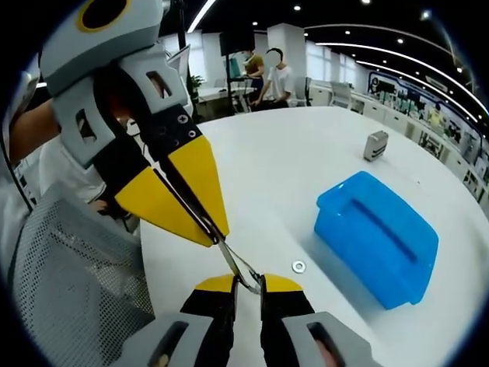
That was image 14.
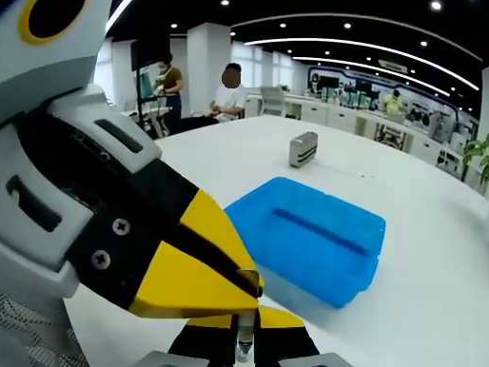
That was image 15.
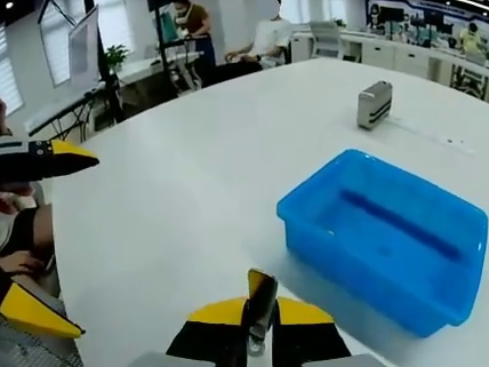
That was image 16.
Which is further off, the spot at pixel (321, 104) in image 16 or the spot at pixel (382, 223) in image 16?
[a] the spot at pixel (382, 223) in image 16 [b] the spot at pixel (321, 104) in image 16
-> b
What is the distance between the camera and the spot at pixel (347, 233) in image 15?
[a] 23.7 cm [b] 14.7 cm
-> a
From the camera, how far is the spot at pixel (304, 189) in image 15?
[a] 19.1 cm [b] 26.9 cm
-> b
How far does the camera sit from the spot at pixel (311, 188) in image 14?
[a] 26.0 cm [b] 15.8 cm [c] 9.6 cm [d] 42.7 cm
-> a
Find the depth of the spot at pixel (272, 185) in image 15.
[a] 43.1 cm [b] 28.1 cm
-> b
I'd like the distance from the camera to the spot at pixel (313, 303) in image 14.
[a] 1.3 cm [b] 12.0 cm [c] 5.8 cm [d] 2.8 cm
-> b
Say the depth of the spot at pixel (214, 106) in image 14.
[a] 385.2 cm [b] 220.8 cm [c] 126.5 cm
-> b
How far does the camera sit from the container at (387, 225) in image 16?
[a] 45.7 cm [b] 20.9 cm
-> b
